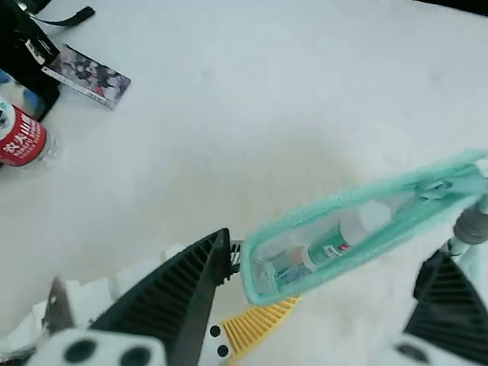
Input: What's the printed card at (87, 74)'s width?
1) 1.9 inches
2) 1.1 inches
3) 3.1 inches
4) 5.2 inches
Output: 1
